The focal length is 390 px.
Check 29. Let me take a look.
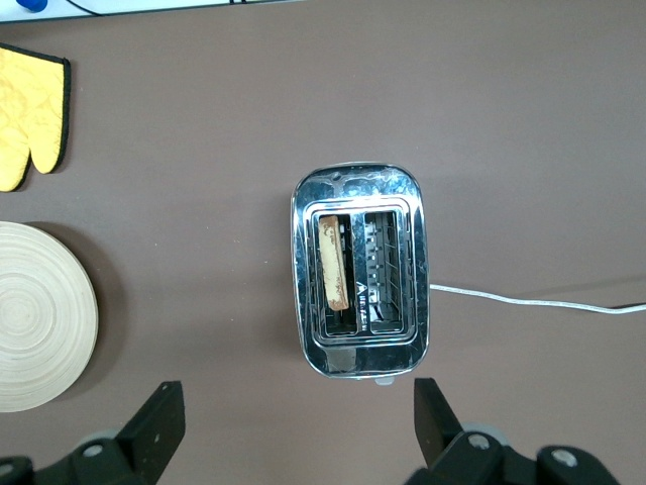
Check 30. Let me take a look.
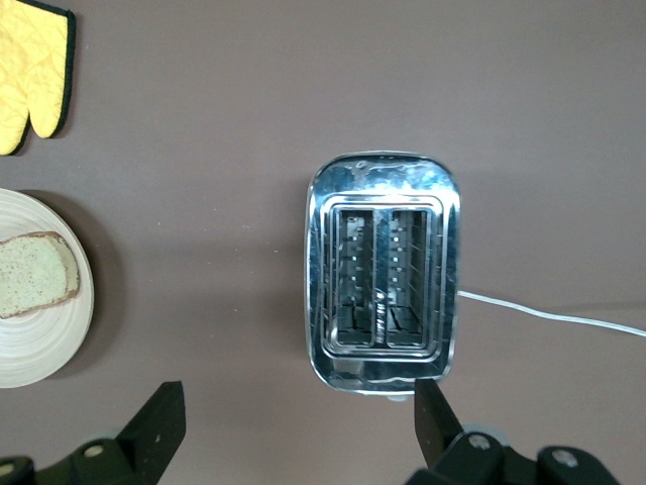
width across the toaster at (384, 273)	15.3 cm.
